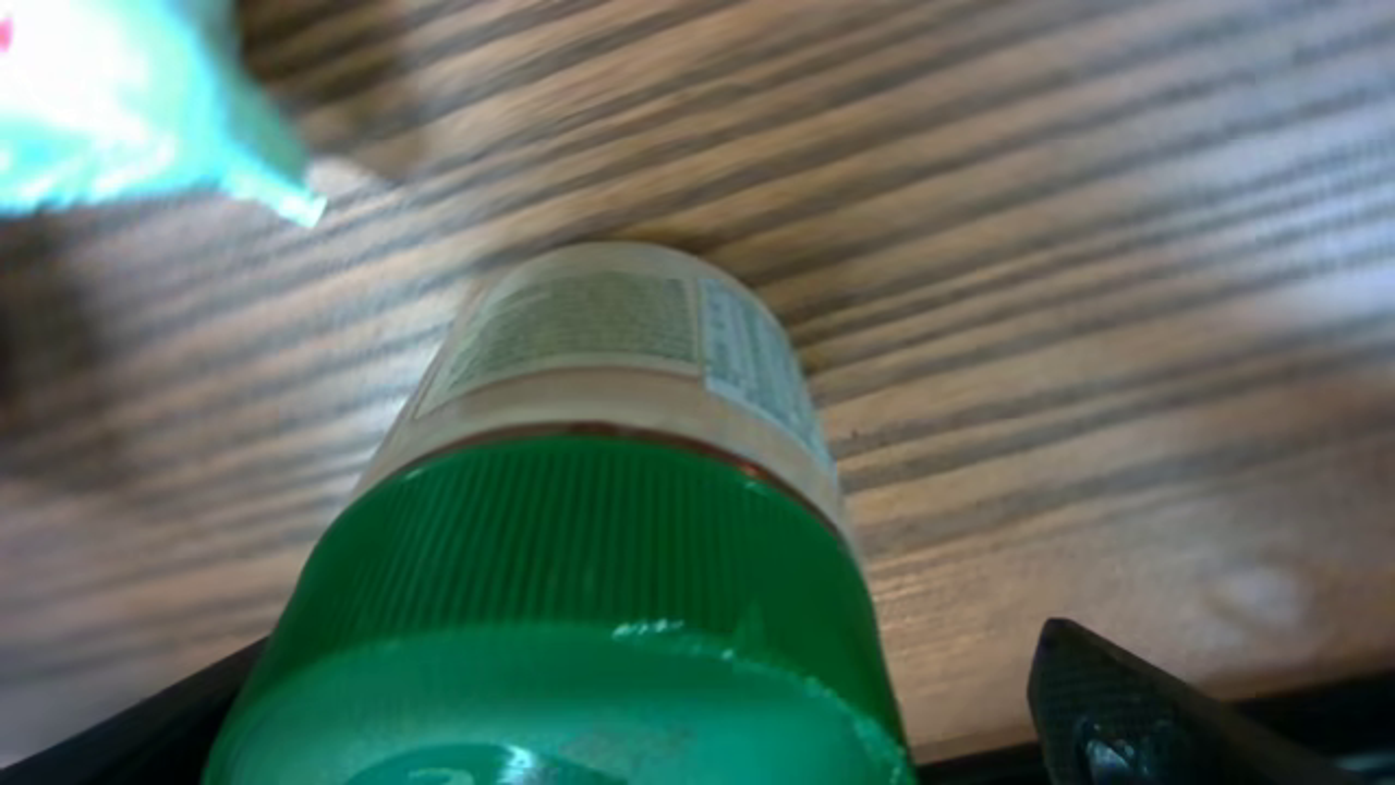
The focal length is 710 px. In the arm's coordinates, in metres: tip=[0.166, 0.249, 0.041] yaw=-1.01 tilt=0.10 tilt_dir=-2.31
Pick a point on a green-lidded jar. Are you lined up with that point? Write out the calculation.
Green-lidded jar: pixel (578, 618)
Spot straight below the gripper: (684, 427)
Gap right in the image ~ -0.009 m
Gap up in the image ~ 0.034 m (as if seen from straight overhead; perspective puts the point's pixel below the landing spot)
Image right, in the arm's axes = (cos(yaw), sin(yaw)) = (cos(-1.01), sin(-1.01)) = (0.532, -0.847)
Image up, in the arm's axes = (-sin(yaw), cos(yaw)) = (0.847, 0.532)
Move = gap right * image right + gap up * image up = -0.009 * (0.532, -0.847) + 0.034 * (0.847, 0.532) = (0.024, 0.026) m
New position = tip + move = (0.166, 0.249) + (0.024, 0.026) = (0.190, 0.275) m
Length of the move = sqrt(0.024**2 + 0.026**2) = 0.035 m
Lined up (within 0.02 m)? 0.035 >= 0.02, so no
